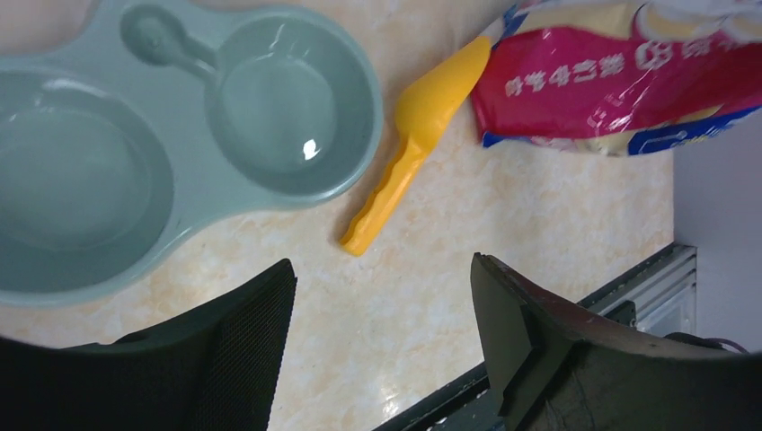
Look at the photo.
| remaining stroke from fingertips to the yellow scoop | 20.7 centimeters |
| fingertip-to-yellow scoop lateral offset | 4.0 centimeters to the right |
